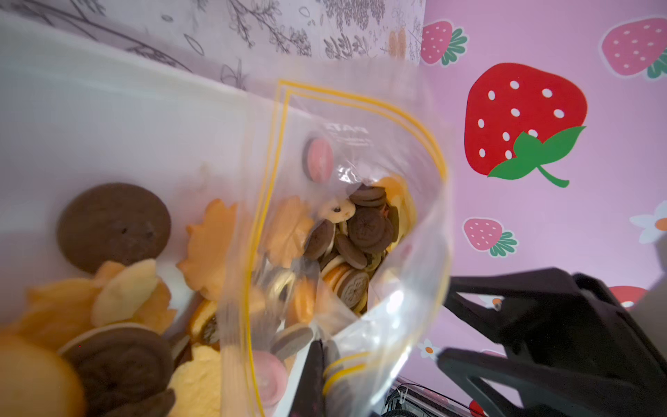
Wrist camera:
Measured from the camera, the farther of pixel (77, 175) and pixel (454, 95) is pixel (454, 95).
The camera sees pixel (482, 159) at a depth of 17.8 inches.
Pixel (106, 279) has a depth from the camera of 2.8 inches.
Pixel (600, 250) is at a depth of 15.6 inches.
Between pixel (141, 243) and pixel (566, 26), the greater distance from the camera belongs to pixel (566, 26).
